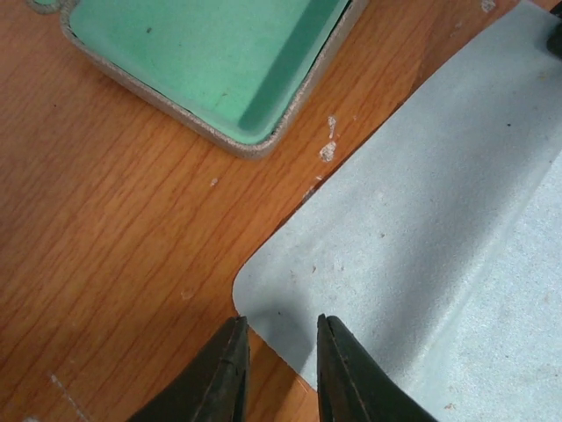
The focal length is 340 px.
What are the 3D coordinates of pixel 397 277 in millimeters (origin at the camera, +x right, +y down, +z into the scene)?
(38, 21, 108)

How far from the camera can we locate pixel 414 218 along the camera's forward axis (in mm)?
111

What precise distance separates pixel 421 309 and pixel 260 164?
6.8 cm

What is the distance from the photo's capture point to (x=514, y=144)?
11.3cm

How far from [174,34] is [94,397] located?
11.1 cm

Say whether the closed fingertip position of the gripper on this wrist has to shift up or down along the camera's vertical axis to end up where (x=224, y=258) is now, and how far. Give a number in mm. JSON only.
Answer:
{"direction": "up", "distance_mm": 21}

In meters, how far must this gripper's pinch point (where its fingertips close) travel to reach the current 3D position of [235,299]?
0.02

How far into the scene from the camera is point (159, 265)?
10.2 cm

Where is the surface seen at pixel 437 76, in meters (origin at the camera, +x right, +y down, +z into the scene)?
(0.055, -0.046, 0.117)

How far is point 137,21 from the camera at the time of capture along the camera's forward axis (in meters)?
0.11

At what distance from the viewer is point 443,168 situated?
11.3cm

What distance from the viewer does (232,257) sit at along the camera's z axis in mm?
104

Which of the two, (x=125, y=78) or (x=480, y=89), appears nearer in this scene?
(x=125, y=78)

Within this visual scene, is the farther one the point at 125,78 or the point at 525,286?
the point at 525,286

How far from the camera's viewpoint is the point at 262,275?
0.342 feet

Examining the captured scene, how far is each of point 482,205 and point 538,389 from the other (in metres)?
0.06

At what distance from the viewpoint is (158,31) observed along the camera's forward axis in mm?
108

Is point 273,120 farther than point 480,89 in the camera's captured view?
No

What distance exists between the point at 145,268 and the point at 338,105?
0.08 metres

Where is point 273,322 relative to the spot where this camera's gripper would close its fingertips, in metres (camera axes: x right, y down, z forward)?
(-0.003, -0.002, 0.008)

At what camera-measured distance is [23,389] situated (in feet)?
0.31

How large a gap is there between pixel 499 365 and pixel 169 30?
150 mm

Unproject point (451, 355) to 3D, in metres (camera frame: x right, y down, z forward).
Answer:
(0.055, 0.045, 0.107)

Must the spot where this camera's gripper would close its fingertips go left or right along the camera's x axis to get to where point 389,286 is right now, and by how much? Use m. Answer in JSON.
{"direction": "right", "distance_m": 0.034}

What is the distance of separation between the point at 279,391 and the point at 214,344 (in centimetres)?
3.9
